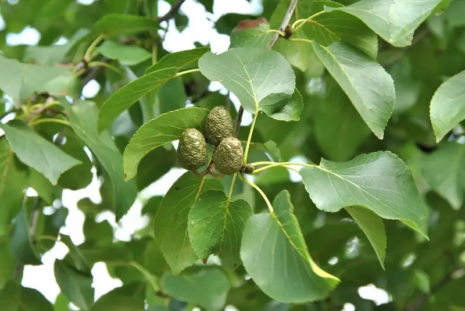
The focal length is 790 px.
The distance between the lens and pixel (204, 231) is 43.9 centimetres.
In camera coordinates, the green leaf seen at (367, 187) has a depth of 42.6 centimetres.
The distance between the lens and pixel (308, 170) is 42.7 centimetres.
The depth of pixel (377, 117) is 45.4 centimetres.
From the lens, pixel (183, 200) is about 47.4 centimetres away.
